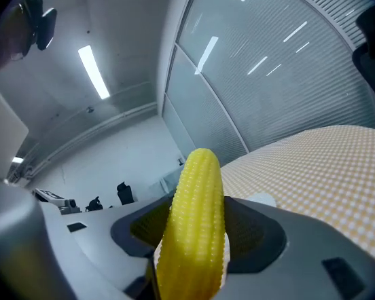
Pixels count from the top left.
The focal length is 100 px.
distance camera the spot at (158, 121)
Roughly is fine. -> 312 centimeters
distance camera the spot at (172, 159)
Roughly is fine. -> 297 centimeters
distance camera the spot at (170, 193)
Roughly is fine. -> 236 centimeters
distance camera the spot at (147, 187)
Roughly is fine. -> 267 centimeters
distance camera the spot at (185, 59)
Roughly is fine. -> 106 centimeters
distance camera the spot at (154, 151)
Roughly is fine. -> 292 centimeters
